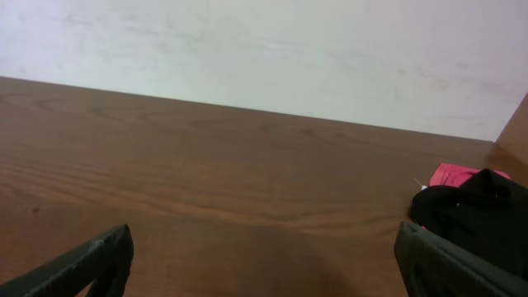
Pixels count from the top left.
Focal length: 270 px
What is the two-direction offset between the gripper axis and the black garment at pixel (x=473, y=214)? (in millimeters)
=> 259 mm right, 138 mm down
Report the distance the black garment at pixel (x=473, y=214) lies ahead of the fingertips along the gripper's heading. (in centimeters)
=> ~19.2 cm
